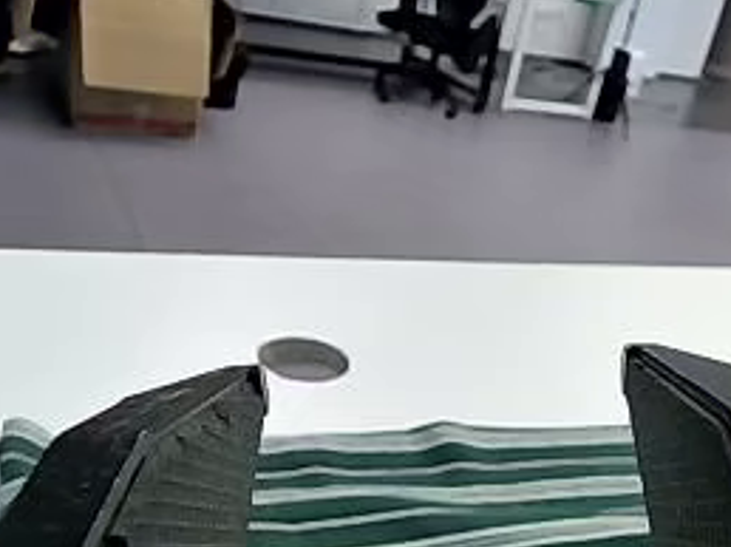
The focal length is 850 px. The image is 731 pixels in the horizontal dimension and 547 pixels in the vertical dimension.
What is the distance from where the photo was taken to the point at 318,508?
350 mm

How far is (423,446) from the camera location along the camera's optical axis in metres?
0.41

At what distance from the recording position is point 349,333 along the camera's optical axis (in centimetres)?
51.3

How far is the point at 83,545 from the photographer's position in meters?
0.06

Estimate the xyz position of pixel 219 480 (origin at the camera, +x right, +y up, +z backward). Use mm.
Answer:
(-15, -21, -87)

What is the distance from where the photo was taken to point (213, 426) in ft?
0.28

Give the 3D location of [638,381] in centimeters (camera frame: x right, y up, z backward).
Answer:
(3.0, -1.2, -9.1)

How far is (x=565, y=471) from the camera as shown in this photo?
0.40 metres

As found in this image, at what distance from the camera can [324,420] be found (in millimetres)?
421

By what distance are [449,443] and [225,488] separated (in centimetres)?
33.3

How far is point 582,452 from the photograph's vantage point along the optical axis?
0.42m

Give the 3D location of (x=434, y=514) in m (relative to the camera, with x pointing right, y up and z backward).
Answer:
(0.030, -0.104, -0.360)

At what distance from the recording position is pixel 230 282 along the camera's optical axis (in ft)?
1.79
